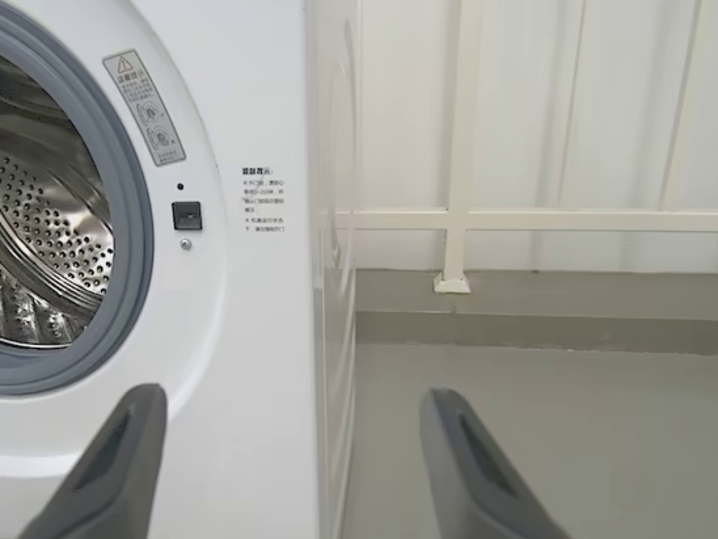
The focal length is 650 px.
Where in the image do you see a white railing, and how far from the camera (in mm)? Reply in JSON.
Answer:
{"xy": [680, 219], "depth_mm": 1289}

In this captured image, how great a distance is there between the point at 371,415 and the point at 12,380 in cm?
60.8

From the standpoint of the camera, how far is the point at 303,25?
396 millimetres

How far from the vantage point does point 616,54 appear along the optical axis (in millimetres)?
1232

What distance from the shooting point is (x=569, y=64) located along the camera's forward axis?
4.089 ft

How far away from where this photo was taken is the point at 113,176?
44.5cm

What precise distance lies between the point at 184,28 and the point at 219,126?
0.205 ft

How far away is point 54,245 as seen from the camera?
0.799 metres

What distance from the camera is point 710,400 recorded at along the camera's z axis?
109.0cm

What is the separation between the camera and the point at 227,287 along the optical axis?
46.8 cm

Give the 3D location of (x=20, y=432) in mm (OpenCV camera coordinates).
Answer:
(-300, 144, 546)

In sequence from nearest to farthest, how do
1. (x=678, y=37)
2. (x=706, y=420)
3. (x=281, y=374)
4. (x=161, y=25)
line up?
(x=161, y=25) → (x=281, y=374) → (x=706, y=420) → (x=678, y=37)

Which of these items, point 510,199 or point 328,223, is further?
point 510,199

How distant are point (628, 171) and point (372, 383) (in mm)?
632

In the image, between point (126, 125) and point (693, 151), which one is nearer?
point (126, 125)

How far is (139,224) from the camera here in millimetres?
462

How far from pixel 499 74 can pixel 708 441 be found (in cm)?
70.4

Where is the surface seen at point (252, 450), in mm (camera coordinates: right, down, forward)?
(-85, 143, 513)
